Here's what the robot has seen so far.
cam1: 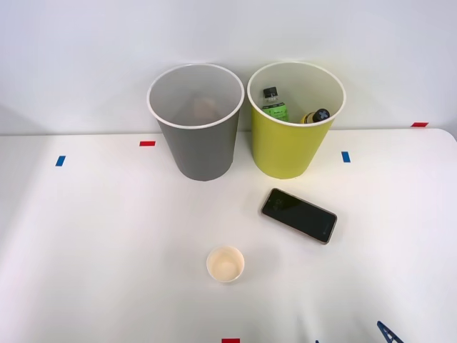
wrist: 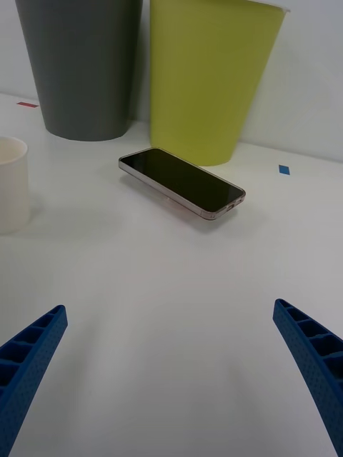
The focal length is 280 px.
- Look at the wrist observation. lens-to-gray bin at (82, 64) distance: 41.6 cm
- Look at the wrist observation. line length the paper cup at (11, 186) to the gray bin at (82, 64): 25.2 cm
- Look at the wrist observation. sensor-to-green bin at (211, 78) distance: 39.0 cm
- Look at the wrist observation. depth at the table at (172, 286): 26.6 cm
